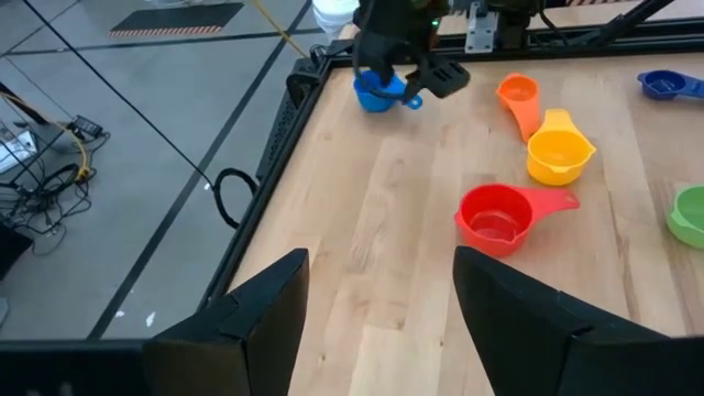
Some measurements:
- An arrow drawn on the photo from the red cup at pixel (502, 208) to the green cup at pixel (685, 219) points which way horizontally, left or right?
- right
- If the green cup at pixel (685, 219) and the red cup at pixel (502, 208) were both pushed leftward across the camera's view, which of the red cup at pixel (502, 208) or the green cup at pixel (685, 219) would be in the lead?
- the red cup
